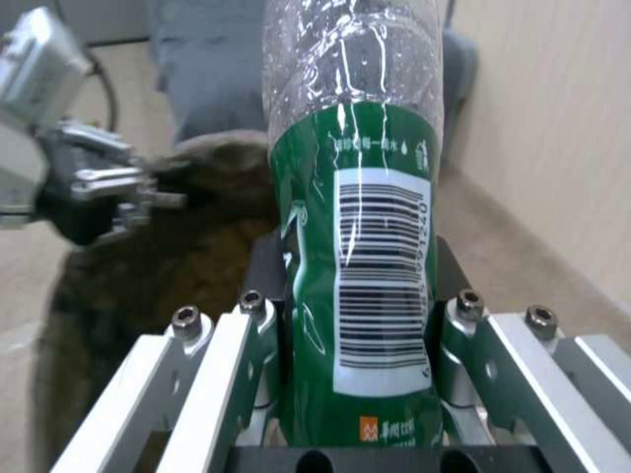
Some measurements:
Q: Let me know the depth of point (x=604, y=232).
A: About 69.3 cm.
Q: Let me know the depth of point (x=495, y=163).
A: About 89.9 cm.
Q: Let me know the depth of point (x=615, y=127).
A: About 63.2 cm.
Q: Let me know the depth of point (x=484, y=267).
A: About 75.6 cm.
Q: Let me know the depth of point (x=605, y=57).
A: About 61.9 cm.
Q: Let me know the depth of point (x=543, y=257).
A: About 78.0 cm.
